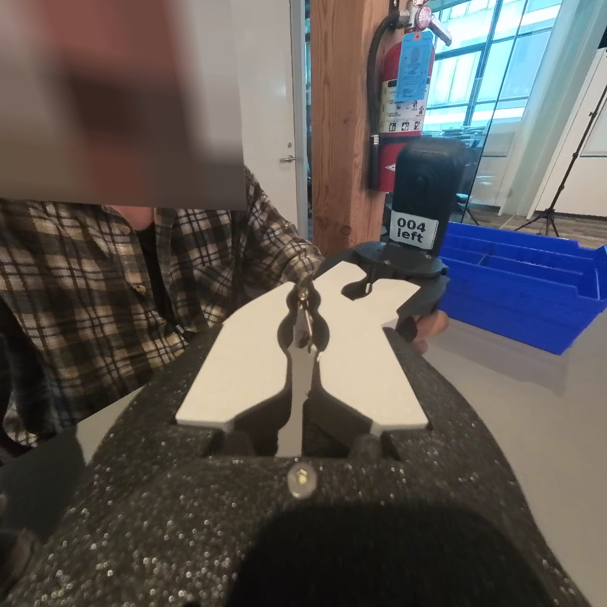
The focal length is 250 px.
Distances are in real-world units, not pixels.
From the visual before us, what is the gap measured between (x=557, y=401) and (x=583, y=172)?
4670 millimetres

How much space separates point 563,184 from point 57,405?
3758 mm

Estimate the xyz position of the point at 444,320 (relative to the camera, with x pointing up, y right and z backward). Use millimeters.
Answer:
(-16, 129, -234)

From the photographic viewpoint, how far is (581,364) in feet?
1.090

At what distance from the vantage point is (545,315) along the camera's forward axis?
330mm

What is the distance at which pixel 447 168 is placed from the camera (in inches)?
6.67

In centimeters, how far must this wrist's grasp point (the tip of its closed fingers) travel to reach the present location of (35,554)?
28.6

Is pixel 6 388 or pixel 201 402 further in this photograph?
pixel 6 388

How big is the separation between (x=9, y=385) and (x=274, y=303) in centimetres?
44.9

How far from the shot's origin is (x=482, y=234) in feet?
1.668

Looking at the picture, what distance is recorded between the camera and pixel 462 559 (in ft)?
0.132

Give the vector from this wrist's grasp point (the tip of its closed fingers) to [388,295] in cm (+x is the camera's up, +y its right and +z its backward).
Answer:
(-0.4, 5.6, -2.3)

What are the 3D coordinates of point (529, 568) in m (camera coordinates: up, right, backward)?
(-0.043, 0.036, -0.041)

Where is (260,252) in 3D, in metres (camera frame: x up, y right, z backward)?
(0.097, -0.081, -0.483)

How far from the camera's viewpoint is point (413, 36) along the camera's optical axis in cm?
52.7

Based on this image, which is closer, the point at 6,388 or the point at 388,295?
the point at 388,295

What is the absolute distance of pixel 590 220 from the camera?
3.253 metres

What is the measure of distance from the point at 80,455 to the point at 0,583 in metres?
0.088

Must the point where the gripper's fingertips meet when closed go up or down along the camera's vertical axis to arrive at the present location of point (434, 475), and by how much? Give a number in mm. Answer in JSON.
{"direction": "down", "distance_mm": 45}

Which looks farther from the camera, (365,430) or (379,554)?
(365,430)

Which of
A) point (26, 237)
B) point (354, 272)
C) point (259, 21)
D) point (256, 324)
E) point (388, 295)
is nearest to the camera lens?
point (256, 324)

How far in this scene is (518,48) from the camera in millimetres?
3108

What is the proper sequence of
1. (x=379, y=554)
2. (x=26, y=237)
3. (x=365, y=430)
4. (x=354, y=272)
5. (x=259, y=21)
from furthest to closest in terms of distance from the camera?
(x=259, y=21) > (x=26, y=237) > (x=354, y=272) > (x=365, y=430) > (x=379, y=554)

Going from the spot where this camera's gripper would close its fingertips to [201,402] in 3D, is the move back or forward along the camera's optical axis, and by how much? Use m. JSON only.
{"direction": "back", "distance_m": 0.076}

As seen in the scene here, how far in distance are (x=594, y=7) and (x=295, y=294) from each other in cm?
492.5

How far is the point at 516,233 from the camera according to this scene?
0.472 meters

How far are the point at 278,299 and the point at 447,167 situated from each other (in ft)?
0.493
